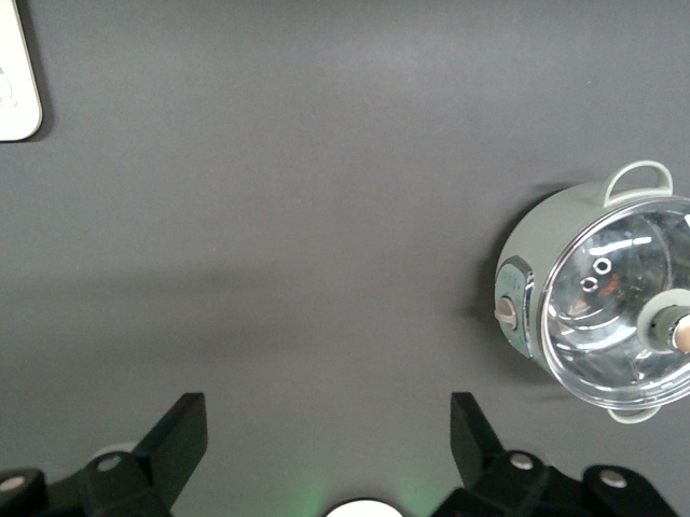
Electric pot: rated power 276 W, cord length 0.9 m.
Input: Is the point at (16, 75) less than 20 centimetres away from where the picture was taken? Reply YES or NO.
Output: NO
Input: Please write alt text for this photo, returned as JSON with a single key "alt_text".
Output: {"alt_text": "A pale electric pot with a see-through lid on a grey surface, with black gripper fingers at the bottom edge and part of a white object at the upper left."}
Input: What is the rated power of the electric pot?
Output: The electric pot's rated power is 276 W.
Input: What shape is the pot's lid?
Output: The lid is round.
Input: Which one is more distant from the lens: point (148, 470) or point (610, 149)?
Output: point (610, 149)
Input: Tell me how far into the scene point (367, 17) sits, measured from the camera. In cm, please. Number only.
Output: 46.8
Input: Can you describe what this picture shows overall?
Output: A pale electric cooking pot with a clear lid sits on a plain grey surface at the right. Two black gripper fingers reach in from the bottom edge, with a bright white round shape between them. The rounded corner of a white object shows at the upper left.
Input: camera to point (422, 334) distance pls
In cm, please. Number only.
Output: 58.0
